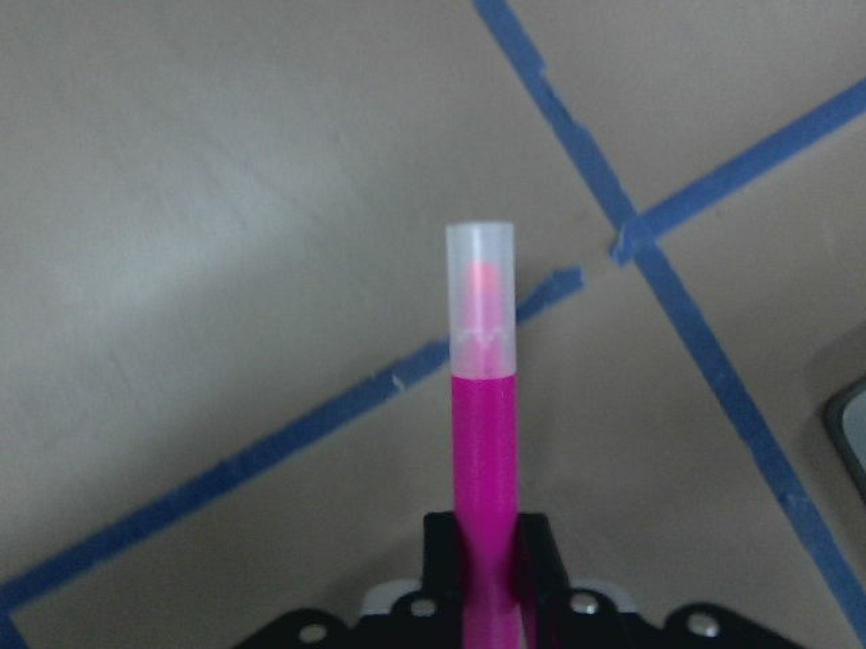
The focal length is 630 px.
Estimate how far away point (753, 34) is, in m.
0.205
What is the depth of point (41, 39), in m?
0.192
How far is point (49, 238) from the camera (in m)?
0.194
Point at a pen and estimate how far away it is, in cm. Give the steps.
Location: (479, 246)
Edges: (453, 436), (516, 434)
Size in the image = √((516 − 453)² + (436 − 434)²) = 63 px
Physical size ≈ 1.4 cm
Depth = focal length × physical size ÷ size in the image = 630 × 1.4 ÷ 63 = 14.0 cm
